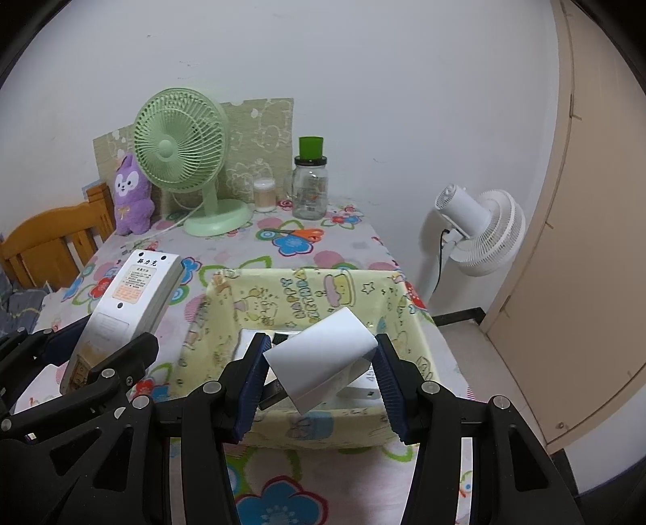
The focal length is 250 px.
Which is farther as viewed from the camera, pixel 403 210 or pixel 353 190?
pixel 403 210

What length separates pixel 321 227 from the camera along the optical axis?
530mm

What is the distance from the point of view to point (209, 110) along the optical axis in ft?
1.04

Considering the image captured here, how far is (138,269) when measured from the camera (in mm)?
134

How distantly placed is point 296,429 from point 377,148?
26.58 inches

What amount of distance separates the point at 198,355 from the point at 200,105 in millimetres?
387

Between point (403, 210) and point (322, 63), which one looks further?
point (403, 210)

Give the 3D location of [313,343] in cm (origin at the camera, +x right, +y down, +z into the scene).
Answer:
(-0.3, 2.9, 10.6)

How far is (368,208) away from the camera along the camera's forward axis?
0.72m

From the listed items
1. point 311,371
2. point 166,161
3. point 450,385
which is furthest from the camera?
point 166,161

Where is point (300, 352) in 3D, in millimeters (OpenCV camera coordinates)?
(-9, 32, 103)

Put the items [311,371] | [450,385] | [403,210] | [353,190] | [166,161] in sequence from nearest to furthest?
1. [311,371]
2. [450,385]
3. [166,161]
4. [353,190]
5. [403,210]

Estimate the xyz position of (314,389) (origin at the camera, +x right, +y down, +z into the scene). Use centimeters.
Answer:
(-0.3, 4.6, 9.4)

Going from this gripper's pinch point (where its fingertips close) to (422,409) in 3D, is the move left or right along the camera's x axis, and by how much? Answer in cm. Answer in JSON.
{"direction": "right", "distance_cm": 3.2}

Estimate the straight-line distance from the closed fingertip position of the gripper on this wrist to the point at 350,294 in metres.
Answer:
0.14

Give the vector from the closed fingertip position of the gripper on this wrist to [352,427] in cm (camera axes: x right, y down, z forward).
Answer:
(1.9, 5.8, 0.6)

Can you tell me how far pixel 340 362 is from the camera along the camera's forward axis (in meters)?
0.10

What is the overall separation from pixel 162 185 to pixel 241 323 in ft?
1.16

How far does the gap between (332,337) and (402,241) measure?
30.53 inches

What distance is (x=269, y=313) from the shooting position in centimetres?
27.4

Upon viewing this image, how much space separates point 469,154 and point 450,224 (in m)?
0.28

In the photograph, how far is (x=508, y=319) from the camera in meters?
1.00

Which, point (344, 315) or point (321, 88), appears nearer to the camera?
point (344, 315)

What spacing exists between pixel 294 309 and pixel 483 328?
1.36m

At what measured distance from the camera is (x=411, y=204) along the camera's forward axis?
28.91 inches

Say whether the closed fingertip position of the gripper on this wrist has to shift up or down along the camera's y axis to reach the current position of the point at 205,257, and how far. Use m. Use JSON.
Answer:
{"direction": "up", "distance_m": 0.074}

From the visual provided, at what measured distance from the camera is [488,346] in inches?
44.19
